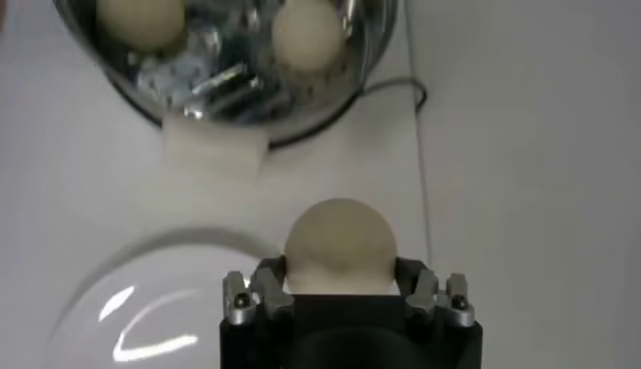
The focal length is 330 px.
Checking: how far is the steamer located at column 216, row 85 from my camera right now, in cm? 34.0 centimetres.
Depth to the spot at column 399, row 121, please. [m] 0.541 metres.
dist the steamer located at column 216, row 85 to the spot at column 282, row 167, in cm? 17.1 centimetres.
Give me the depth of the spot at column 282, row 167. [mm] 484 millimetres.
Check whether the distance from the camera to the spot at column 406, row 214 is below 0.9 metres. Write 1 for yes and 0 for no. 1
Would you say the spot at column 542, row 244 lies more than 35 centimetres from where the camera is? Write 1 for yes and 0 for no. 1
